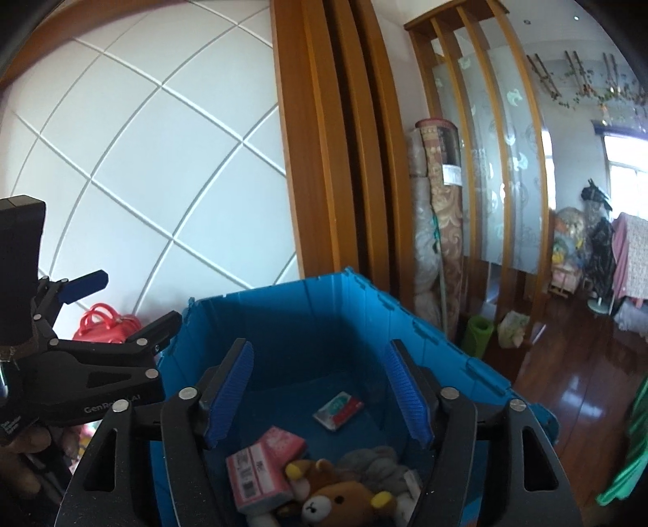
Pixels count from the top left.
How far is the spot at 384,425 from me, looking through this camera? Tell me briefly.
The camera sees the spot at 384,425 at a depth of 44.8 centimeters.
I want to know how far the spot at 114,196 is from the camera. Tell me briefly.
The estimated depth of the spot at 114,196 from the camera is 61.8 centimeters.
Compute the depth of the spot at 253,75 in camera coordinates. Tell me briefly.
The estimated depth of the spot at 253,75 from the camera is 70.0 centimeters.
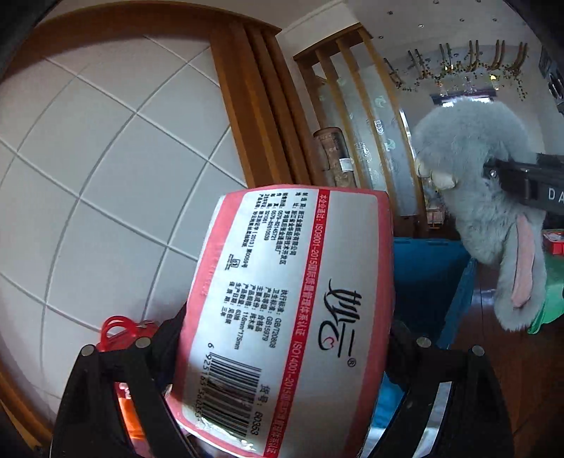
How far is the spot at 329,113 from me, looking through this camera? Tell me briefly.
The camera sees the spot at 329,113 at a depth of 153.5 centimeters.
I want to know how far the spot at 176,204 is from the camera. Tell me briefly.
The estimated depth of the spot at 176,204 from the camera is 81.6 centimeters.
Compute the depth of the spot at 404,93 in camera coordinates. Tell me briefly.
The estimated depth of the spot at 404,93 from the camera is 273.5 centimeters.
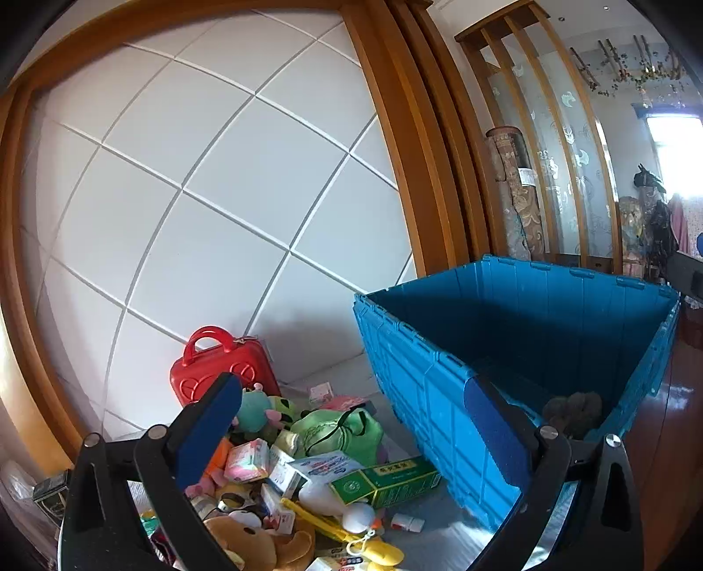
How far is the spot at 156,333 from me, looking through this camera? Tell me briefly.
The camera sees the spot at 156,333 at a depth of 70.6 centimeters.
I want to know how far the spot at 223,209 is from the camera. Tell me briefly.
The estimated depth of the spot at 223,209 from the camera is 75.1 centimeters.
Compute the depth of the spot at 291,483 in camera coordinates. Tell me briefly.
The estimated depth of the spot at 291,483 from the camera is 35.4 centimeters.
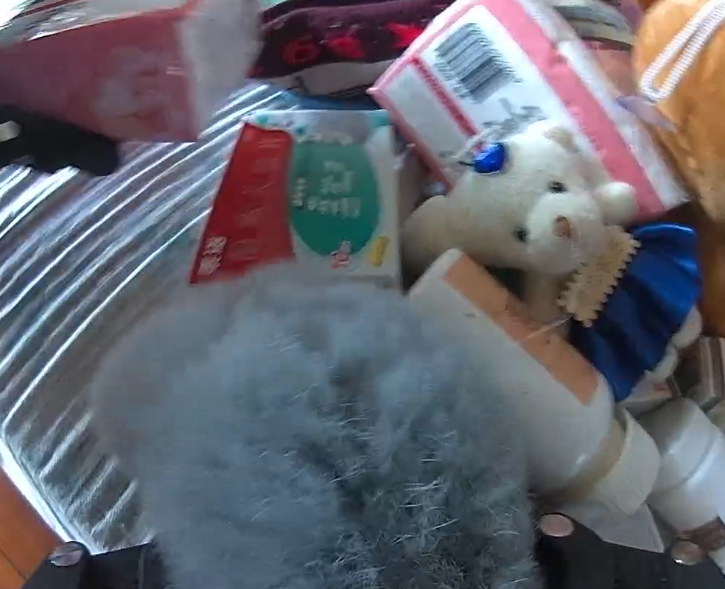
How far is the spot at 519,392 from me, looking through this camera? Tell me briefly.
The camera sees the spot at 519,392 at a depth of 12.7 centimeters.
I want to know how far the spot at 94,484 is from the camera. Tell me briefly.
The estimated depth of the spot at 94,484 from the camera is 13.0 centimeters.
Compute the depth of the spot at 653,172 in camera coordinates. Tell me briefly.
The estimated depth of the spot at 653,172 from the camera is 13.9 centimeters.
